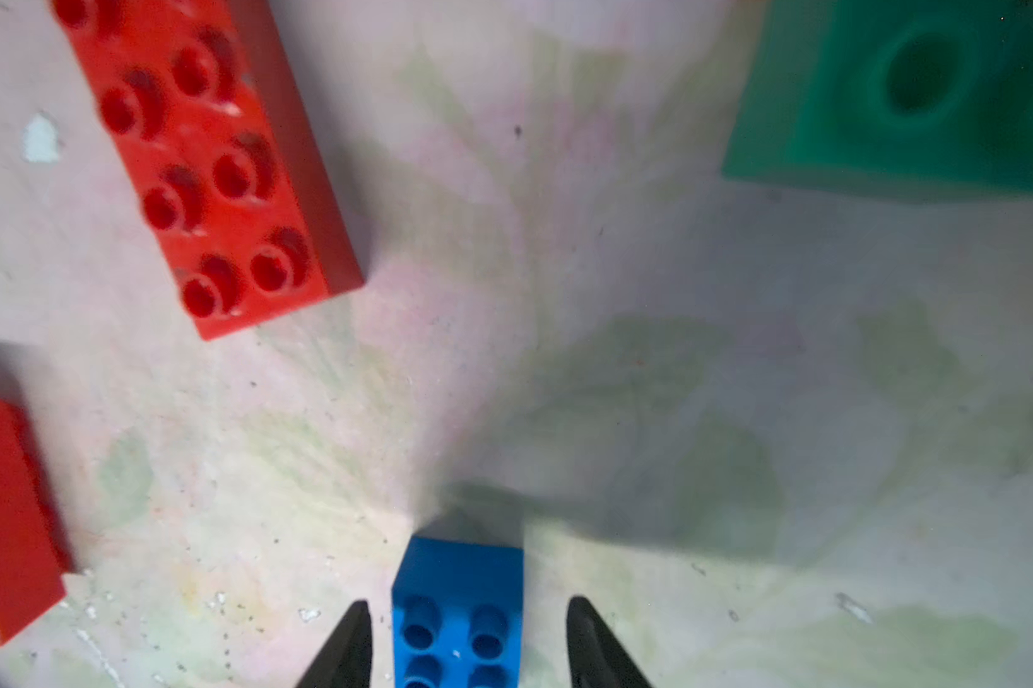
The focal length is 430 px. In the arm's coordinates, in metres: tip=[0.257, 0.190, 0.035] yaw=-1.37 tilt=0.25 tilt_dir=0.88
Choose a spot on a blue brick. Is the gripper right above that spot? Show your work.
Blue brick: pixel (457, 637)
Going straight down, the gripper lands at: (463, 606)
Error right in the picture ~ -0.002 m
Error up in the picture ~ -0.008 m
Picture right, in the arm's axes = (cos(yaw), sin(yaw)) = (cos(-1.37), sin(-1.37)) = (0.199, -0.980)
Picture up, in the arm's axes = (-sin(yaw), cos(yaw)) = (0.980, 0.199)
Move = error right * picture right + error up * picture up = -0.002 * (0.199, -0.980) + (-0.008) * (0.980, 0.199) = (-0.008, 0.000) m
Target = tip + move = (0.257, 0.190) + (-0.008, 0.000) = (0.249, 0.190) m
Distance to move = sqrt((-0.008)**2 + 0.000**2) = 0.008 m
Lined up (within 0.02 m)? 0.008 < 0.02, so yes
